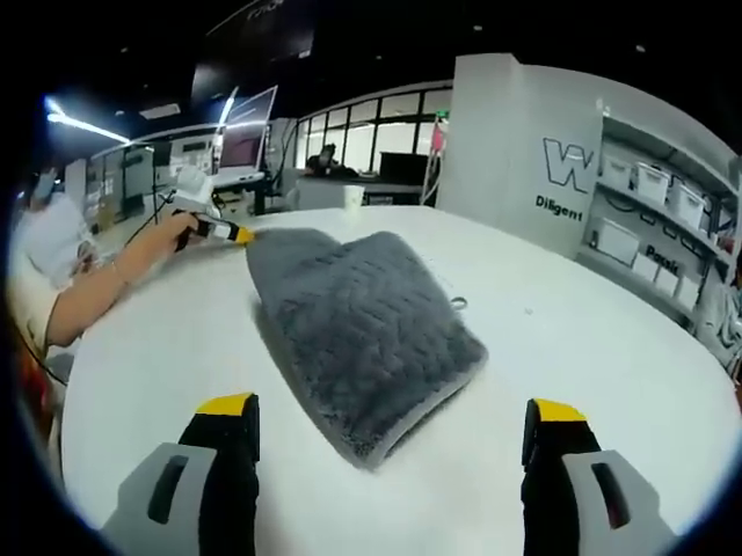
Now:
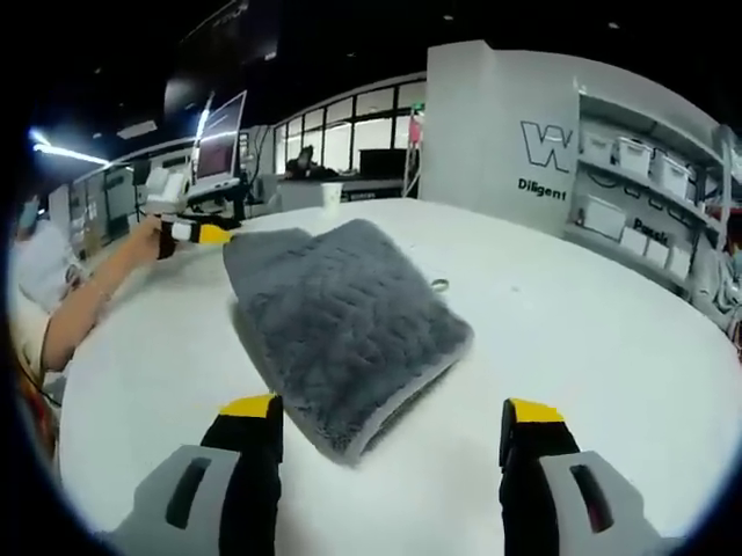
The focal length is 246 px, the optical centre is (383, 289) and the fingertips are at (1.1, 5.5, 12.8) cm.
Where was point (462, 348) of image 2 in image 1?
[475, 367]
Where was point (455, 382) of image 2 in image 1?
[468, 399]
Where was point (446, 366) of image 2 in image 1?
[462, 384]
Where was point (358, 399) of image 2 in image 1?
[382, 410]
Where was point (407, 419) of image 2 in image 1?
[423, 431]
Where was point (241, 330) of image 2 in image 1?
[264, 330]
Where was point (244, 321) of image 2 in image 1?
[268, 323]
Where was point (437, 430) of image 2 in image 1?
[451, 442]
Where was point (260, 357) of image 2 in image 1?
[287, 363]
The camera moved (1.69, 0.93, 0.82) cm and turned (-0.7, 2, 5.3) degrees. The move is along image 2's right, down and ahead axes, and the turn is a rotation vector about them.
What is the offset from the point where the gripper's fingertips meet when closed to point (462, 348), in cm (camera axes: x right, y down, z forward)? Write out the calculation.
In image 1: (475, 367)
Lens distortion: too large to triangulate
Depth ≈ 19.6 cm
Right of the camera ≈ 6.6 cm
Down from the camera ≈ 4.9 cm
From the fingertips = (right, down, depth) - fingertips = (6.6, 4.9, 19.6) - (1.1, 5.5, 12.8) = (5.5, -0.6, 6.8) cm
Would closing now pinch that exact spot? no
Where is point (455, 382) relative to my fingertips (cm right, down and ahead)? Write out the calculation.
In image 1: (468, 399)
Lens distortion: too large to triangulate
Depth ≈ 17.6 cm
Right of the camera ≈ 5.6 cm
Down from the camera ≈ 7.2 cm
From the fingertips = (right, down, depth) - fingertips = (5.6, 7.2, 17.6) - (1.1, 5.5, 12.8) = (4.5, 1.7, 4.8) cm
Would closing now pinch that exact spot? no
